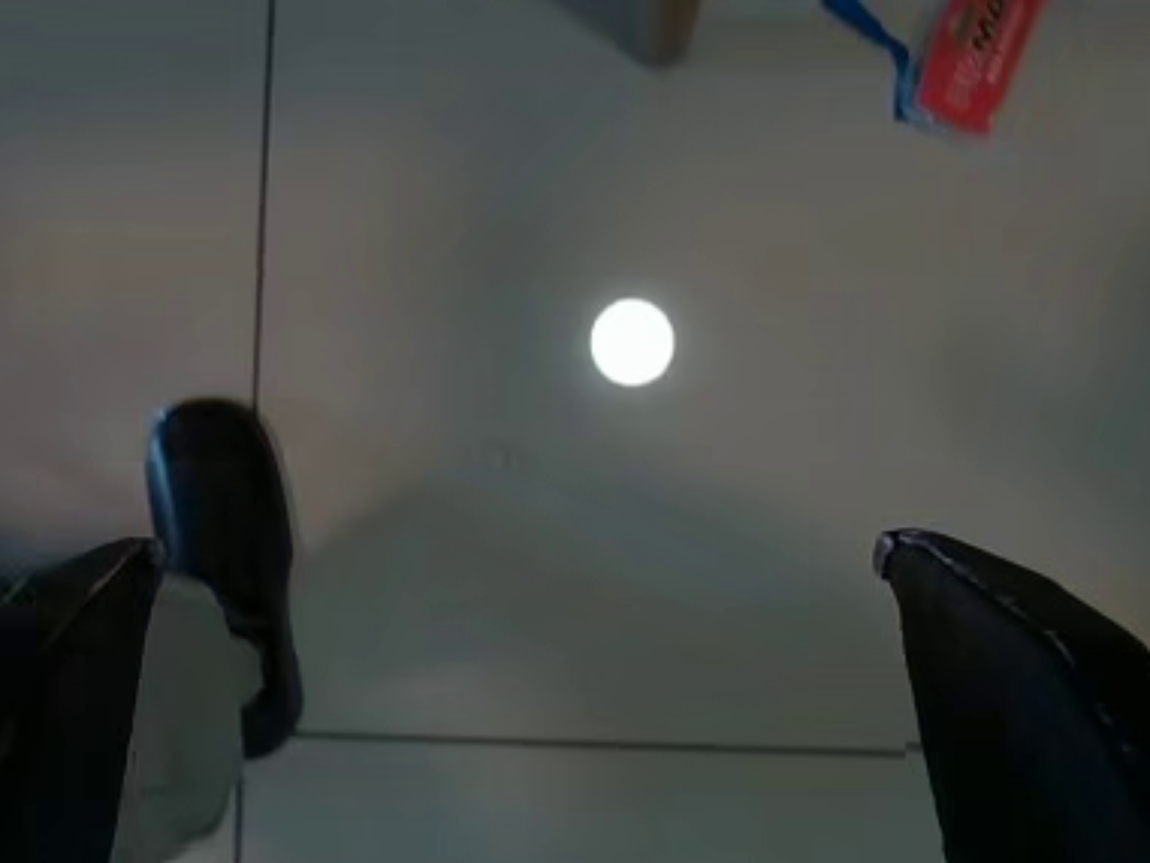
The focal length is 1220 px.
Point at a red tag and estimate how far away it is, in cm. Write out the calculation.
Location: (970, 64)
Opposite edges: (942, 19), (1017, 56)
Size in pixels = √((1017 − 942)² + (56 − 19)²) = 84 px
Actual size ≈ 4.6 cm
Depth = focal length × actual size / size in pixels = 1220 × 4.6 / 84 = 66.8 cm
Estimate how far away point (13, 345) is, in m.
0.660
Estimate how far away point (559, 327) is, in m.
0.661
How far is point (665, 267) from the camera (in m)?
0.660
